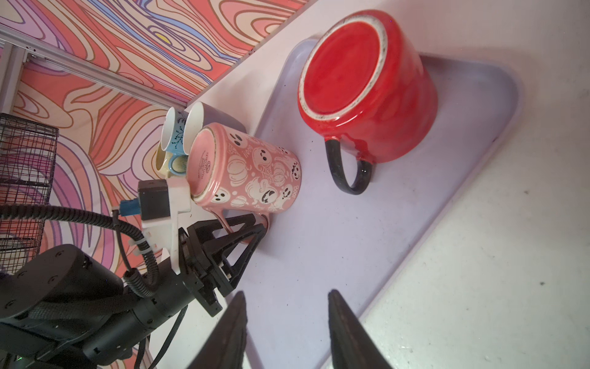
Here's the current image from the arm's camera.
> Is the offset between the pink mug and the gripper's pointing line at most 1.2 centimetres? Return a boolean.
false
> Image-frame direction for moving the tray at pixel 351,255 into line with the gripper: left or right?
left
> Which way across the photo must the red mug at pixel 367,89 be dragged so that it reaches the pink mug at pixel 255,169? Answer right or left.
left
> Is the red mug at pixel 367,89 located up or down from the tray at pixel 351,255, as seen in the picture?
up
> Against the pink mug at pixel 255,169, is the red mug at pixel 367,89 farther from or nearer to the camera? Reply farther or closer.
closer
